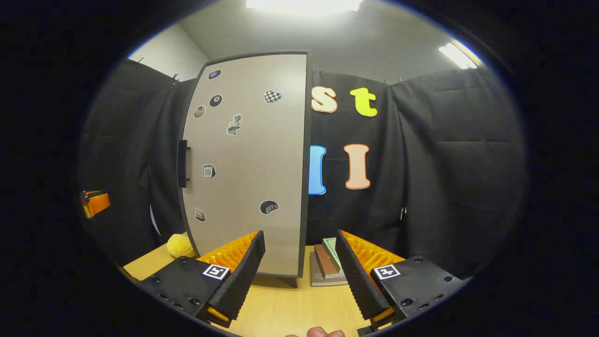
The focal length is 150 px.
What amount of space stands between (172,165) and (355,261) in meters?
0.94

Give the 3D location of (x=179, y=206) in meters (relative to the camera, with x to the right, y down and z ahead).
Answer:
(-0.740, 0.241, 0.672)

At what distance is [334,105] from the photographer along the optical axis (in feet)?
3.25

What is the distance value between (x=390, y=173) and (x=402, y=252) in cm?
57.2

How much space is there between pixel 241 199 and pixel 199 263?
31.5cm

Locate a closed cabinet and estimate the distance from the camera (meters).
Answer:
[248, 164], 0.360 meters

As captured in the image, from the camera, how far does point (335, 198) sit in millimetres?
1004

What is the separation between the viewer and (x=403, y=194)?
709mm

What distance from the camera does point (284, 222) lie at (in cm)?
37.0

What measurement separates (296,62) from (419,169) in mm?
805

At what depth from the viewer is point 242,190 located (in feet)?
1.20

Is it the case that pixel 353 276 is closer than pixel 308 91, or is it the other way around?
pixel 353 276

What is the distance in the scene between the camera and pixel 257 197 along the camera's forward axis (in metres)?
0.37

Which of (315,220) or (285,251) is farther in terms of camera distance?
(315,220)

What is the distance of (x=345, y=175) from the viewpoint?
3.285 feet

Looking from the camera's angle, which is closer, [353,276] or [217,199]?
[353,276]

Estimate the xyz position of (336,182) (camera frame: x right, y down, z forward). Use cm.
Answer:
(25.0, 8.0, 100.3)

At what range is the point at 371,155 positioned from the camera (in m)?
0.94
